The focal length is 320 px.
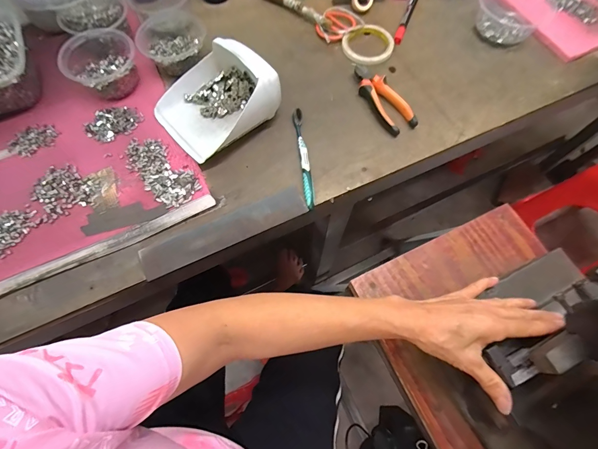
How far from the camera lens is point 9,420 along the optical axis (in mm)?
174

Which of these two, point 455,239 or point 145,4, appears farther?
point 145,4

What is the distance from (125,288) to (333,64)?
0.510 meters

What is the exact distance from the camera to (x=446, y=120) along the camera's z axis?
1.796 ft

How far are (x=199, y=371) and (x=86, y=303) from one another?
0.228 m

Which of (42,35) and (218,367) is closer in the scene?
(218,367)

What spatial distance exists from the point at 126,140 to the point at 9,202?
0.190 meters

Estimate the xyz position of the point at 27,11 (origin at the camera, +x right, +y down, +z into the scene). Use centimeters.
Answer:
(-46.5, -36.5, 54.9)

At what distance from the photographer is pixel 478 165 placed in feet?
4.207

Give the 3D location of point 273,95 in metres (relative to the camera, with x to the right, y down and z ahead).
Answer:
(-0.038, -0.194, 0.483)

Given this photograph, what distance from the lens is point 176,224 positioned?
47.2cm

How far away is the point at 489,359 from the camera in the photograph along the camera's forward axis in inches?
12.97

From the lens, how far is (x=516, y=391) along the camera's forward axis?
33.5 cm

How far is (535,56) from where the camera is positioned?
60.1cm

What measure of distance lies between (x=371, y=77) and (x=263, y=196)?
281mm

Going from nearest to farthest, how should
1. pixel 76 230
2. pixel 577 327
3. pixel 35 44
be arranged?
1. pixel 577 327
2. pixel 76 230
3. pixel 35 44

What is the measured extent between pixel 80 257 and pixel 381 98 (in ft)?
1.721

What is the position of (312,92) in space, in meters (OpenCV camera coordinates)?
(0.024, -0.230, 0.561)

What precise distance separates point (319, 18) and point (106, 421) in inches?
26.74

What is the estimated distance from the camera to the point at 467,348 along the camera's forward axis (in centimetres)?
33.0

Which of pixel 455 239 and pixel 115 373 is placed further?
pixel 455 239

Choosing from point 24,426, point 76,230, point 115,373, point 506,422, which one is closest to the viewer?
point 24,426

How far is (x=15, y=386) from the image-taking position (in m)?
0.193
